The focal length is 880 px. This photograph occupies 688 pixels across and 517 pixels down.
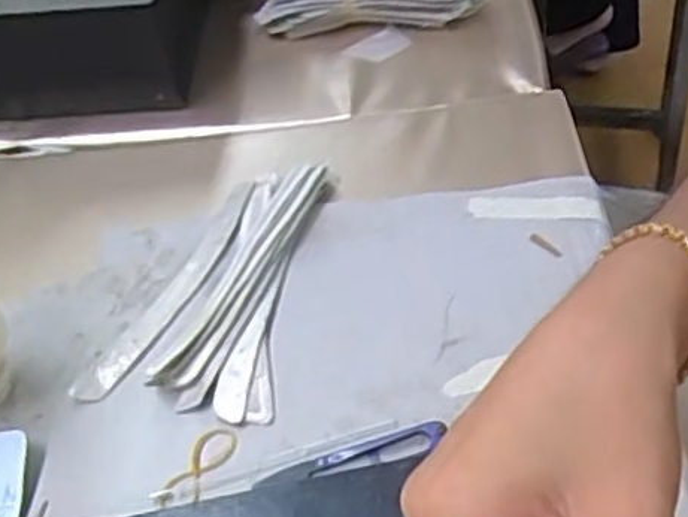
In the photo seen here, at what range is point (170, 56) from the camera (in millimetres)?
697

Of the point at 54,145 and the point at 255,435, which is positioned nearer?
the point at 255,435

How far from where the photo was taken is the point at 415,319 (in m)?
0.51

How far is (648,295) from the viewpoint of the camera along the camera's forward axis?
0.24m

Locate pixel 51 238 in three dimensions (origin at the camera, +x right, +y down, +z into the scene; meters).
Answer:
(-0.192, -0.013, 0.617)

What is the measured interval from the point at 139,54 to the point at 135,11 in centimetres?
4.1

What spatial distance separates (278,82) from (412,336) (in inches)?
12.23

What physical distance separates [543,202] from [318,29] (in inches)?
11.54

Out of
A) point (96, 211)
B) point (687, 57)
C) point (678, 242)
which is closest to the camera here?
point (678, 242)

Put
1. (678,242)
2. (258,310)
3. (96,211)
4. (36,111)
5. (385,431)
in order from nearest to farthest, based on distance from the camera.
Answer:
1. (678,242)
2. (385,431)
3. (258,310)
4. (96,211)
5. (36,111)

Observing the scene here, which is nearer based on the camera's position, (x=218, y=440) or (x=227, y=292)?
(x=218, y=440)

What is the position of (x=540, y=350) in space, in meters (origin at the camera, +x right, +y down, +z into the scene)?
(0.053, 0.025, 0.231)

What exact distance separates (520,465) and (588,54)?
1695 millimetres

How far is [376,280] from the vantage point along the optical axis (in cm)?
53.1

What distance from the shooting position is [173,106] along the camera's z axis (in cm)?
70.1

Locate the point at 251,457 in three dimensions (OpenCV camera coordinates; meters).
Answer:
(-0.047, 0.104, 0.468)

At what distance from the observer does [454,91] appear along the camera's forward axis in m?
0.68

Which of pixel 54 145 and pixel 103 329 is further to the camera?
pixel 54 145

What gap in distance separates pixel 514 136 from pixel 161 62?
27.5cm

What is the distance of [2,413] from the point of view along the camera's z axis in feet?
1.69

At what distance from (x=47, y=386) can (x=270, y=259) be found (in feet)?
0.47

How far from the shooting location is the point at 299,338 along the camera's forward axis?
1.673 ft

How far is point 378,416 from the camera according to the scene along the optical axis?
1.547 ft
